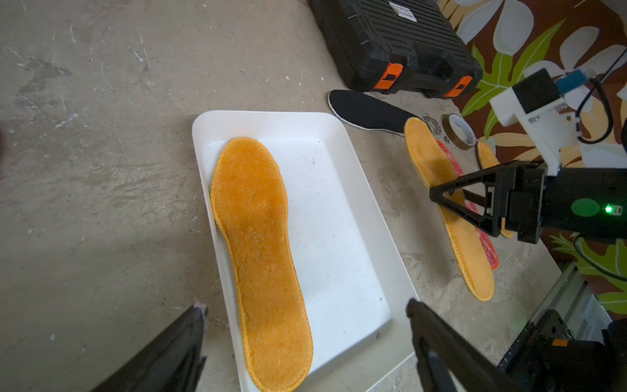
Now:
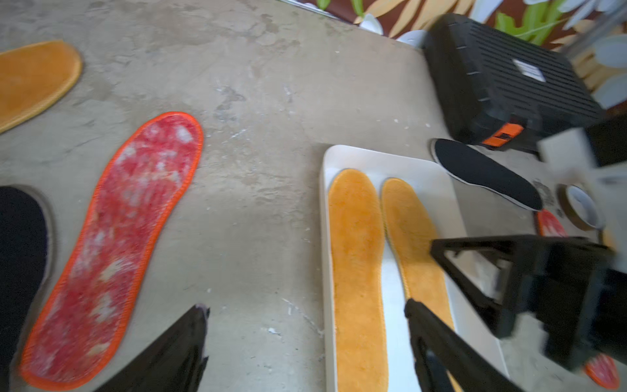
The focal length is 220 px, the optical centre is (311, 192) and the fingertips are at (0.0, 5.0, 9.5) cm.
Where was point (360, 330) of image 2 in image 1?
[273, 306]
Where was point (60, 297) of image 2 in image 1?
out of view
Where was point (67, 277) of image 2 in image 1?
out of view
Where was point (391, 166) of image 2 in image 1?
[285, 126]
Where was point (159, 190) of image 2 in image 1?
out of view
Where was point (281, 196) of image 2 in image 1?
[150, 188]
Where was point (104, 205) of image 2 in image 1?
out of view
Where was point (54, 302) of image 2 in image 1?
out of view
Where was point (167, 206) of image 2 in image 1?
out of view
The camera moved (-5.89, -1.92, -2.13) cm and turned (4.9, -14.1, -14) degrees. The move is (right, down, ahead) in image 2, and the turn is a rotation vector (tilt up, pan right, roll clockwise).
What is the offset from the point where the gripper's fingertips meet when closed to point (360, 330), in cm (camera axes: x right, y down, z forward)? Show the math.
In image 1: (273, 306)
Lens distortion: small
Without the rotation = (273, 306) rotated by (-4.9, 14.1, 14) degrees = (297, 321)
Parallax in x = 297 − 360 = -63 px
Pixels from centre = 297 − 311 = -14 px
Depth = (focal length × move right − pixels from centre × move ahead) ÷ parallax = (220 × (-5.89) − (-14) × (-2.13)) ÷ (-63) = (-1295.8 − 29.82) ÷ (-63) = -1325.62 ÷ (-63) = 21.0 cm
Right of the camera ≈ 4.7 cm
Down from the camera ≈ 12.4 cm
Offset = (right, down, depth) − fingertips = (4.7, 12.4, 21.0) − (0.0, 5.0, 9.5) = (4.7, 7.4, 11.5) cm
Would closing now pinch that exact spot? no
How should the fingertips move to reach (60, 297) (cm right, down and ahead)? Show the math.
In image 1: out of view, so can't triangulate
Depth by eye ≈ 16.8 cm
Right of the camera ≈ -19.2 cm
Down from the camera ≈ 7.5 cm
Offset = (right, down, depth) − fingertips = (-19.2, 7.5, 16.8) − (0.0, 5.0, 9.5) = (-19.2, 2.5, 7.3) cm
Would closing now pinch that exact spot? no
